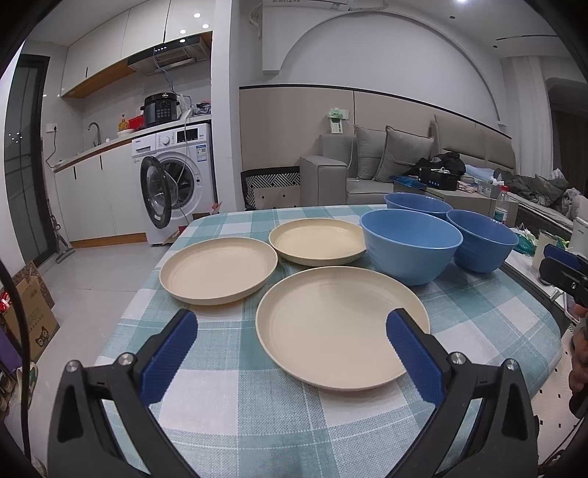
Prompt: Compared with the spot seen at (323, 178), is point (291, 201) closer to the camera? Return a boolean.
Response: false

Prompt: Does the gap between the lens and the spot seen at (257, 415) exceed 0.3 ft? Return a boolean.
Response: true

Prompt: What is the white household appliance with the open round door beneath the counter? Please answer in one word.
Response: Washer

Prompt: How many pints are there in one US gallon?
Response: There are eight US pints in one US gallon.

Prompt: From point (460, 204), how far is the spot seen at (257, 415) (feet)?
Response: 3.2 ft

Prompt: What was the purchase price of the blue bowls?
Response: The purchase price of the blue bowls cannot be determined from the photo.

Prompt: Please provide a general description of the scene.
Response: The photo shows an indoor living space with a table covered by a checked cloth, on which several beige plates and blue bowls are arranged. A grey sofa stands in the background, and a kitchen area with white cabinets and a washing machine is visible on the left. Dark gripper fingers with blue pads extend into the foreground.

Prompt: what is distance of point (131, 107) to the camera
(Unit: feet)
Response: 4.9 ft

